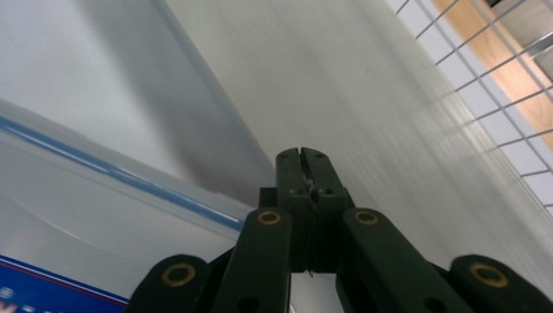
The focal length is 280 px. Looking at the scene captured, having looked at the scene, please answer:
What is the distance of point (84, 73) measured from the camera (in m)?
0.17

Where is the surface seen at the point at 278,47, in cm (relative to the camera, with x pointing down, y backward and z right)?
(-7.3, -19.1, 0.2)

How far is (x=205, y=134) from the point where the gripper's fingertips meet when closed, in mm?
82

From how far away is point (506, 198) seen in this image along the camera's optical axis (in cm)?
20.0

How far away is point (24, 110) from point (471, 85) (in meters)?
0.29

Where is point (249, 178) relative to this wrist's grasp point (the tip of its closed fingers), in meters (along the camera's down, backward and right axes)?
(0.007, -0.060, -0.025)

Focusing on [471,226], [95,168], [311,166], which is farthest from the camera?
[471,226]

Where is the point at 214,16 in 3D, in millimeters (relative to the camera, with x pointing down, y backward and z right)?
(-90, -182, -40)

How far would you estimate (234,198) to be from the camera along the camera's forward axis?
167 millimetres

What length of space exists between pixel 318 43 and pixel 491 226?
0.17m

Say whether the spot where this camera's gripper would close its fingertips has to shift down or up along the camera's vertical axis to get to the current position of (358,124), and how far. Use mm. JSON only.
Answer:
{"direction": "up", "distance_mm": 28}

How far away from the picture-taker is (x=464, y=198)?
0.19 m

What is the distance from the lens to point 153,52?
0.586 ft

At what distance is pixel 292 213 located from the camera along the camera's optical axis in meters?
0.08

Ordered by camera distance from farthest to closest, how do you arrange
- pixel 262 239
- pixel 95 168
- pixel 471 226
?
1. pixel 471 226
2. pixel 95 168
3. pixel 262 239

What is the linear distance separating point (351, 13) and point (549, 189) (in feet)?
0.63

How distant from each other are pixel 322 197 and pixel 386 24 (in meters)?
0.20

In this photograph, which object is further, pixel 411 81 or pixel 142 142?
pixel 411 81

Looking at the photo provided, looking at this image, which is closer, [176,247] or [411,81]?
[176,247]

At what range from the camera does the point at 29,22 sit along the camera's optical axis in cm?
16.6

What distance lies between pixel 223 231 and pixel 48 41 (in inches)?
5.97

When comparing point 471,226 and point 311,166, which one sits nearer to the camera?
point 311,166

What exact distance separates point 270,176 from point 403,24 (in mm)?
165

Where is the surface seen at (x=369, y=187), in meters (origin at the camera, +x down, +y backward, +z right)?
(0.020, -0.180, 0.060)

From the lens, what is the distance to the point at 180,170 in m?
0.17

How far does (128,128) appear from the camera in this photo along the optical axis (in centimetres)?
16.4

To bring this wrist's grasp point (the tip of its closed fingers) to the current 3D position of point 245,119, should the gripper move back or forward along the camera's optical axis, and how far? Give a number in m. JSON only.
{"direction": "forward", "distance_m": 0.063}
